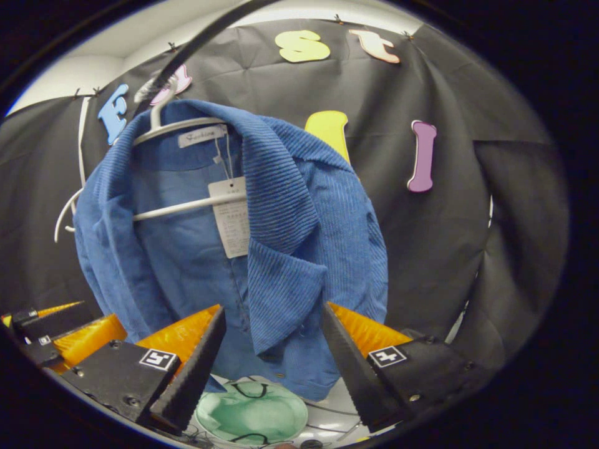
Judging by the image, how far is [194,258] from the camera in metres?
0.203

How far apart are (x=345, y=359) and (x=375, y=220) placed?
142 mm

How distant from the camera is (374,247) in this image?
189 millimetres

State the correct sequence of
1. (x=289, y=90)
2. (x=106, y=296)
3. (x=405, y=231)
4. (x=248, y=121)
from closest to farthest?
(x=248, y=121), (x=106, y=296), (x=289, y=90), (x=405, y=231)

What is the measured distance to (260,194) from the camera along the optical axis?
0.145 metres

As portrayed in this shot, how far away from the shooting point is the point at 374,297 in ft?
0.620

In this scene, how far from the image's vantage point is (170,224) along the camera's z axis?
18.3 cm

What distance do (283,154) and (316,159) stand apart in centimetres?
3.3

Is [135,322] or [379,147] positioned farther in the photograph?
[379,147]

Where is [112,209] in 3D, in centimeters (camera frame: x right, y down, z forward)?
(-16.7, -1.8, 12.2)

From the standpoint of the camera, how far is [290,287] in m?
0.174

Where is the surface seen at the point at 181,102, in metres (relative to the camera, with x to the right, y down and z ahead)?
(-0.106, -0.136, 0.132)

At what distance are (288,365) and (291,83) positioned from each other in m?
0.796

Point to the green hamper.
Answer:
[251,413]

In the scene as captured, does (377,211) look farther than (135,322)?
Yes

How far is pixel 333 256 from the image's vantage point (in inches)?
7.01

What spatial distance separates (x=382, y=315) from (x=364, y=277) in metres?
0.082

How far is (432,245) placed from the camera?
0.666 meters
